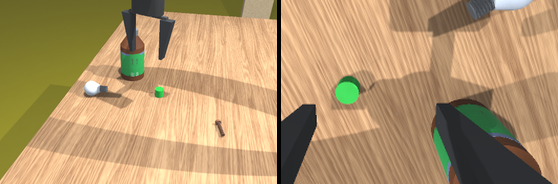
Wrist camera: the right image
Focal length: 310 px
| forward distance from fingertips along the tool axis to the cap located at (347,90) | 9 centimeters |
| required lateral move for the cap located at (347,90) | left |
